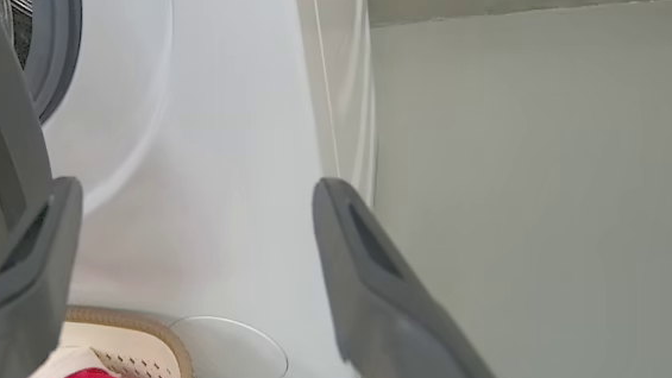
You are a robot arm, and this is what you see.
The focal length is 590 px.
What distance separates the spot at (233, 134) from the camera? 0.373 m
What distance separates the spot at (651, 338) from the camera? 0.641 m
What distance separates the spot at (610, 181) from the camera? 0.810 m
